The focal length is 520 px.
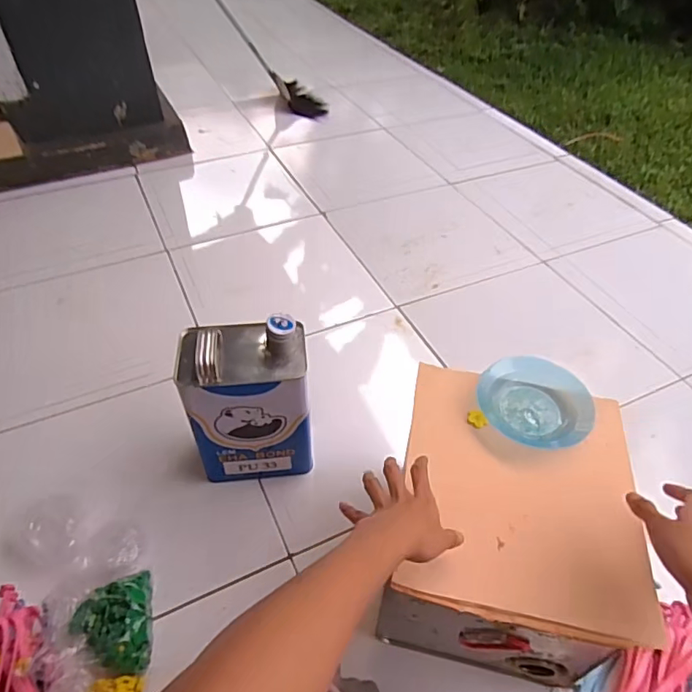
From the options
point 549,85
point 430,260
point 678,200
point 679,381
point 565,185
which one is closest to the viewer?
point 679,381

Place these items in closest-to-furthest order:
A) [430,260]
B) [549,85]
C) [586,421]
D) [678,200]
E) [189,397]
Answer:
[586,421], [189,397], [430,260], [678,200], [549,85]

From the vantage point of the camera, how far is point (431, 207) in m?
1.290

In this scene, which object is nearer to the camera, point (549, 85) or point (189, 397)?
point (189, 397)

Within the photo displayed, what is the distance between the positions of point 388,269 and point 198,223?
792mm

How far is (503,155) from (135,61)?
1019mm

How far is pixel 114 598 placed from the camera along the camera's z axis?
64.3 cm

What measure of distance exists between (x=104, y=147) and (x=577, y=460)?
4.543ft

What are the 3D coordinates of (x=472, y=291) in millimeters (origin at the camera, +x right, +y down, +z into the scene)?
(269, -115, 1094)

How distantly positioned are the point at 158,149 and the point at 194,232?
1.020 ft

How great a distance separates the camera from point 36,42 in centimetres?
119.3

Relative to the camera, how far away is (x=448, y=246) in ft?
3.961

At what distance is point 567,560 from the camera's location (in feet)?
1.565

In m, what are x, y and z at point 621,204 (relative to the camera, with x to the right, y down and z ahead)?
(0.717, -0.369, 1.341)

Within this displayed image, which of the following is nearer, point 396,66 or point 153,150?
point 153,150

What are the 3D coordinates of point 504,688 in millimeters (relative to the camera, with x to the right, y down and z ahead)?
(193, 417, 627)

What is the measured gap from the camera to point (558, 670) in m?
0.591

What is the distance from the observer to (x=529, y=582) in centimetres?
47.5

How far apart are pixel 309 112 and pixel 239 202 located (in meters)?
0.375

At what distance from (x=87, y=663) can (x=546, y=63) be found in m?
2.861

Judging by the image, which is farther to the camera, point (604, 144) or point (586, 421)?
point (604, 144)

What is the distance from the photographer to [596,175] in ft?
4.800

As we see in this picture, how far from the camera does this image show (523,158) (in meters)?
1.486
